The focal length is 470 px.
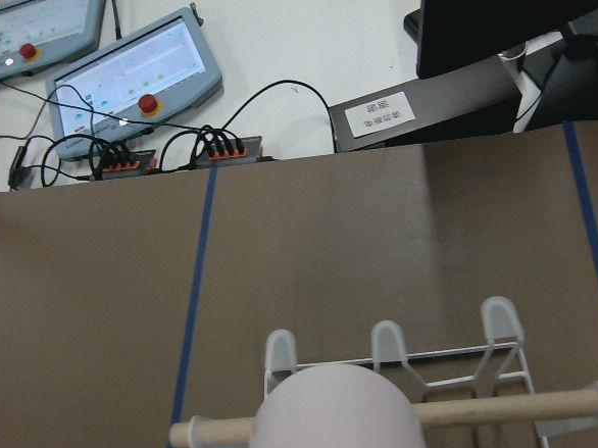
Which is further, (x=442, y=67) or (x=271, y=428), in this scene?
(x=442, y=67)

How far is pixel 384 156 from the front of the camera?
533 mm

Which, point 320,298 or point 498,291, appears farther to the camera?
point 320,298

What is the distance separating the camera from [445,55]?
0.506 metres

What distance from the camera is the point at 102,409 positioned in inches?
18.67

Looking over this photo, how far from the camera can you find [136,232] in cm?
56.5

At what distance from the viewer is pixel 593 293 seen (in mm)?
418

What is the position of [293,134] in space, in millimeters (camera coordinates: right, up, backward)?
(-8, 135, -709)

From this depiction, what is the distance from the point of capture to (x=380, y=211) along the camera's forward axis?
1.650ft

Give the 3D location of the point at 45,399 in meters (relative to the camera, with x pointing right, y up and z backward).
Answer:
(-0.266, -0.184, -0.493)

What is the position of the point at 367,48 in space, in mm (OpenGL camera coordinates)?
(110, 280, -753)

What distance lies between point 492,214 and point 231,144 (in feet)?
1.204

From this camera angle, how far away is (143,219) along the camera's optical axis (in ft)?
1.874

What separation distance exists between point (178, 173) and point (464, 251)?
0.351 metres

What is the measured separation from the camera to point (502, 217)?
1.537 feet

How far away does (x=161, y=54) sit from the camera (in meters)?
0.816

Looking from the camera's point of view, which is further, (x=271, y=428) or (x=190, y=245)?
(x=190, y=245)

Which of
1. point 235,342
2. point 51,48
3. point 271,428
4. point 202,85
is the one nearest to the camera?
point 271,428

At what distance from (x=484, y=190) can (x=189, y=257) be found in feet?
1.069

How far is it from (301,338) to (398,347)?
0.189 metres

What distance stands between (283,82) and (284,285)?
39.5 cm

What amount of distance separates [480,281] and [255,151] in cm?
36.5

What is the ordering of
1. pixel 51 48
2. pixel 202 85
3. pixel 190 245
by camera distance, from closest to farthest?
pixel 190 245, pixel 202 85, pixel 51 48
